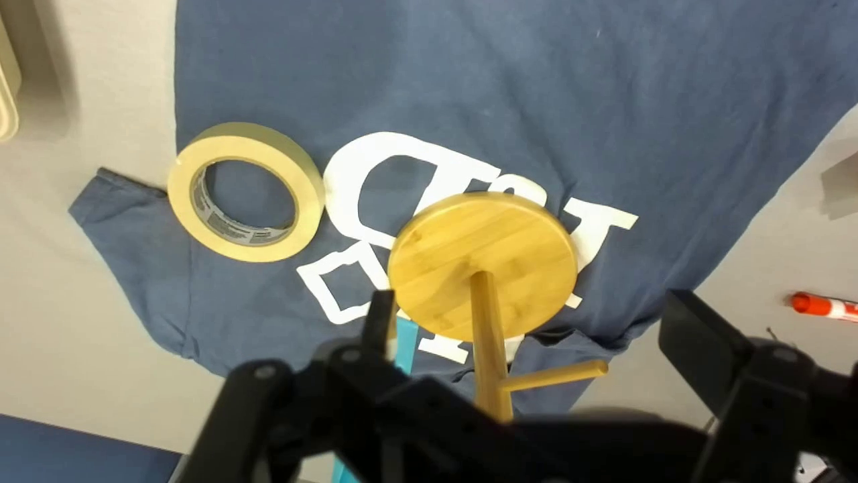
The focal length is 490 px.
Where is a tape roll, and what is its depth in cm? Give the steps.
Position in the image: (242, 141)
Edge pixels: (177, 157), (317, 227)
Apparent size = √((317 - 177)² + (227 - 157)²) = 157 px
Actual size ≈ 11.0 cm
Depth = focal length × actual size / apparent size = 490 × 11.0 / 157 = 34.3 cm
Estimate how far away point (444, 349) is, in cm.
49.5
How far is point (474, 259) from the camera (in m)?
0.410
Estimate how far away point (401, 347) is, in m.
0.495
